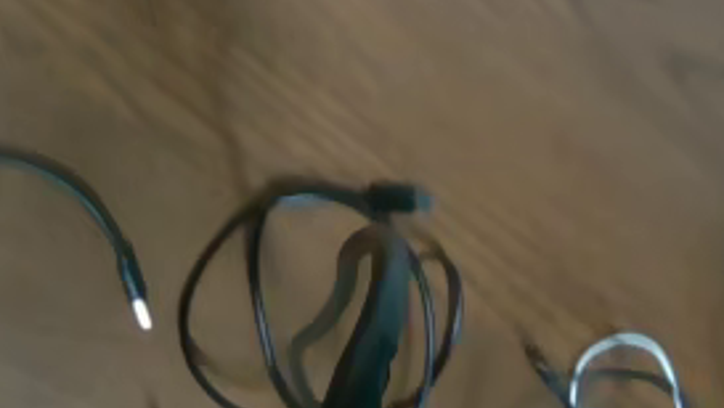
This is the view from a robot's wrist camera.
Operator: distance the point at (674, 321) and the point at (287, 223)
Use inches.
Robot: ~11.8 inches.
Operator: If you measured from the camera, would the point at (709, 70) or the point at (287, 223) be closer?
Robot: The point at (287, 223).
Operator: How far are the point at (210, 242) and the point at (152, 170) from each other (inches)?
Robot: ~1.8 inches.
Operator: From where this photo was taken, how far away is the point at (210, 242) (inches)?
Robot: ~17.2 inches.
